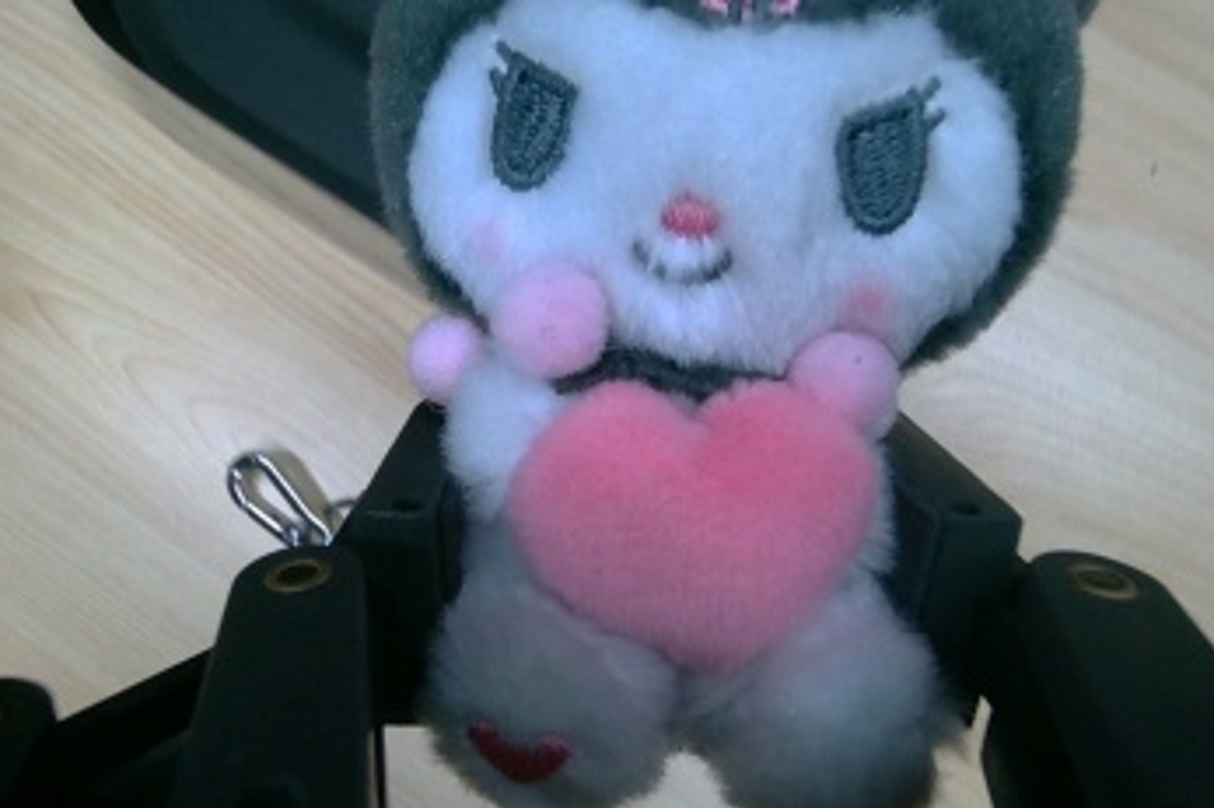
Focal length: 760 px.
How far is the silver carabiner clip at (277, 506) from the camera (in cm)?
27.1
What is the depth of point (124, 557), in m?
0.28
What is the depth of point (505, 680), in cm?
7.2
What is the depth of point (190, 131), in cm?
28.2
